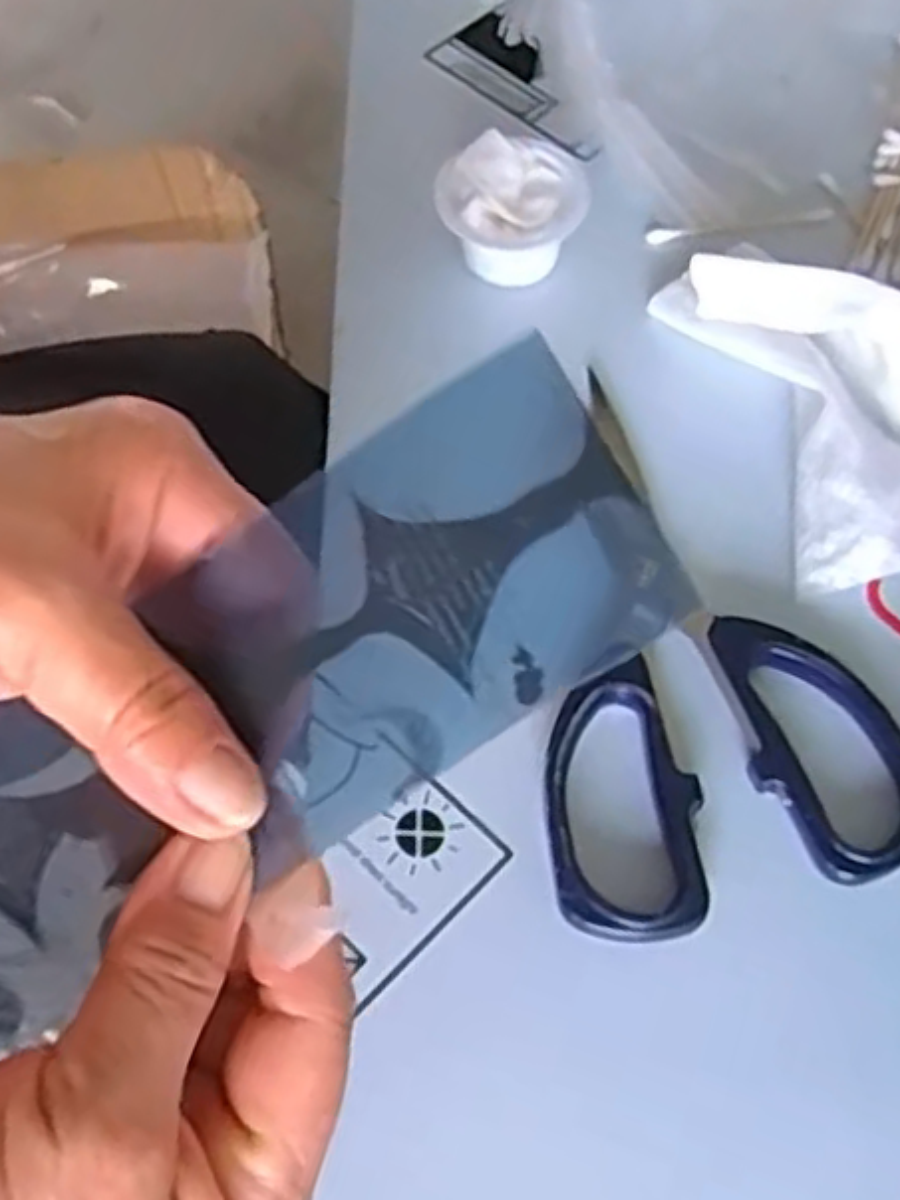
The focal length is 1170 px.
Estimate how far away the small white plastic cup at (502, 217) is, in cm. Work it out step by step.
Edges: (550, 145), (471, 271)
Physical size ≈ 5.4 cm
Size in the image = sqrt((550 - 471)^2 + (271 - 145)^2) = 149 px
Depth = focal length * physical size / size in the image = 1170 * 5.4 / 149 = 42.4 cm
